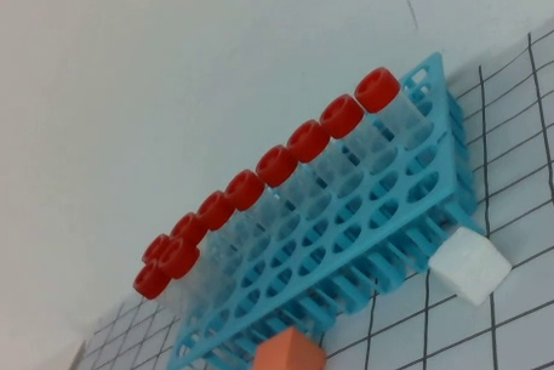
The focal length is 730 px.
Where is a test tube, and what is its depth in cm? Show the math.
Position in the image: (380, 94)
Opposite edges: (364, 77), (426, 139)
Size in pixels = √((426 − 364)² + (139 − 77)²) = 88 px
Real size ≈ 5.7 cm
Distance from the camera = focal length × real size ÷ size in pixels = 730 × 5.7 ÷ 88 = 47.3 cm
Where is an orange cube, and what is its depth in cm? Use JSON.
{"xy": [287, 366], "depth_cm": 44.3}
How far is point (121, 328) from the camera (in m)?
0.810
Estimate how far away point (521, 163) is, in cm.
46.7
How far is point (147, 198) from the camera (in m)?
0.746
